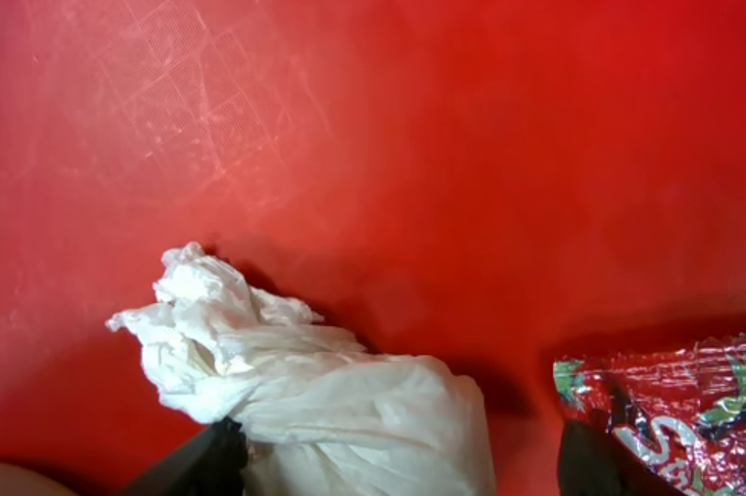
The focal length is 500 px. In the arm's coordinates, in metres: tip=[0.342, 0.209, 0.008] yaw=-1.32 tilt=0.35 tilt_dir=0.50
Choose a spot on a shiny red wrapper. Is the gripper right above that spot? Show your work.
Shiny red wrapper: pixel (726, 414)
Going straight down, the gripper lands at: (400, 441)
Gap right in the picture ≈ 0.062 m
Gap up in the picture ≈ 0.005 m
Picture right, in the arm's axes = (cos(yaw), sin(yaw)) = (cos(-1.32), sin(-1.32)) = (0.248, -0.969)
Picture up, in the arm's axes = (-sin(yaw), cos(yaw)) = (0.969, 0.248)
Move = gap right · picture right + gap up · picture up = 0.062 · (0.248, -0.969) + 0.005 · (0.969, 0.248) = (0.020, -0.059) m
Goal = tip + move = (0.342, 0.209) + (0.020, -0.059) = (0.362, 0.150) m
Distance to move = √(0.020² + (-0.059)²) = 0.062 m
Lined up (within 0.02 m)? 0.062 ≥ 0.02, so no
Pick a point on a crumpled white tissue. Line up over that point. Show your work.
Crumpled white tissue: pixel (330, 414)
Going straight down, the gripper lands at: (400, 441)
Gap right in the picture ≈ -0.013 m
Gap up in the picture ≈ 0.007 m
Picture right, in the arm's axes = (cos(yaw), sin(yaw)) = (cos(-1.32), sin(-1.32)) = (0.248, -0.969)
Picture up, in the arm's axes = (-sin(yaw), cos(yaw)) = (0.969, 0.248)
Move = gap right · picture right + gap up · picture up = -0.013 · (0.248, -0.969) + 0.007 · (0.969, 0.248) = (0.004, 0.014) m
Goal = tip + move = (0.342, 0.209) + (0.004, 0.014) = (0.346, 0.223) m
Distance to move = √(0.004² + 0.014²) = 0.015 m
Lined up already (within 0.02 m)? 0.015 < 0.02, so yes
